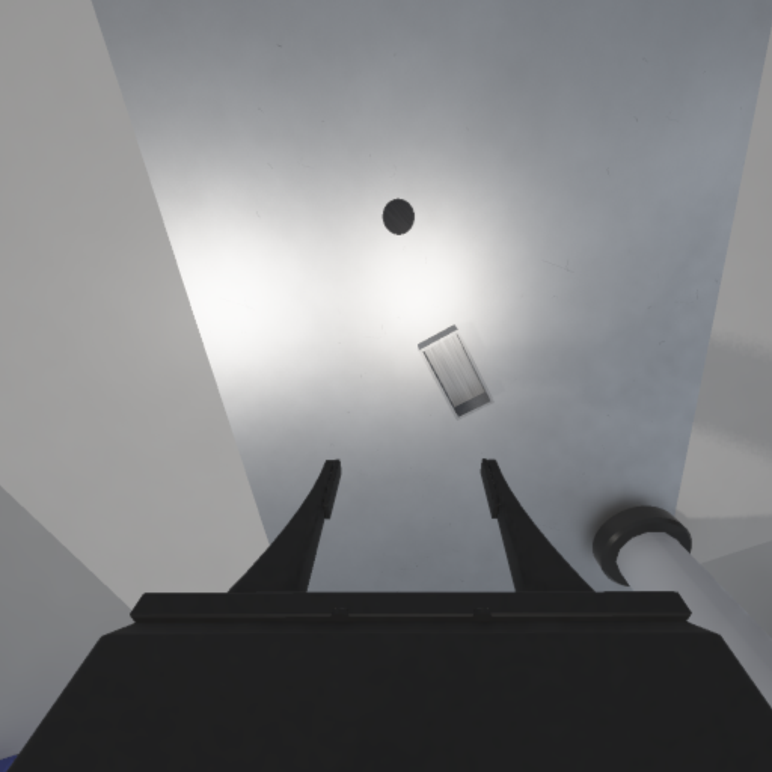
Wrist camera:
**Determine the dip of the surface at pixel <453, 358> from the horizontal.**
0°

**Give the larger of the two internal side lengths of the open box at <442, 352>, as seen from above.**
6.2 cm

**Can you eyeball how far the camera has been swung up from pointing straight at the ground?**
19°

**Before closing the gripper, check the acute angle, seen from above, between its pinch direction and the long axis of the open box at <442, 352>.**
61°

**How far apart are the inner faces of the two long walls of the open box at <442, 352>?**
2.9 cm

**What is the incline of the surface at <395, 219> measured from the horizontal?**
0°

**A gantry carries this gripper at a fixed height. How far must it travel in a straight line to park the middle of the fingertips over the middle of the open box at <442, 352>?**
3.8 cm

